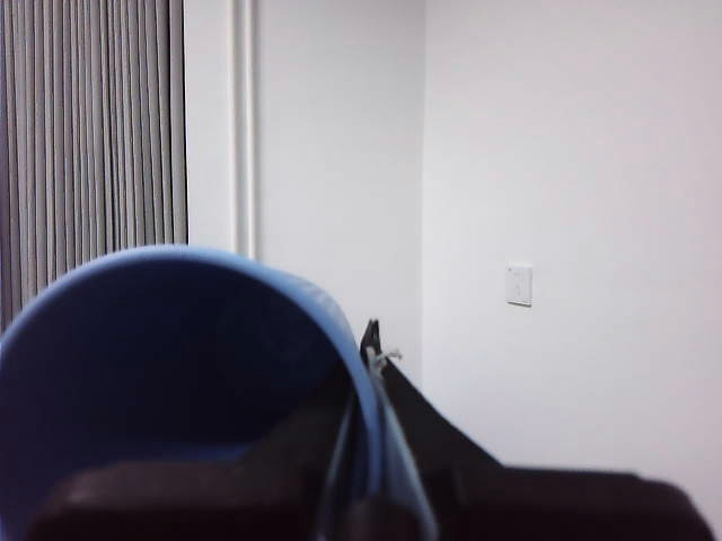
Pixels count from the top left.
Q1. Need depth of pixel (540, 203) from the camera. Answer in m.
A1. 1.111 meters.

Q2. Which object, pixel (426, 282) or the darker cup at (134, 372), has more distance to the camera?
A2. Pixel (426, 282) is farther.

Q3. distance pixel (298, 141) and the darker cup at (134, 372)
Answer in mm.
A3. approx 1345 millimeters

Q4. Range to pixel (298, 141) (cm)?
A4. Estimated at 143.4 centimeters.

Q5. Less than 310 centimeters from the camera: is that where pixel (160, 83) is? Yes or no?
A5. Yes

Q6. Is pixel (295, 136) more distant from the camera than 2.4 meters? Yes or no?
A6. No

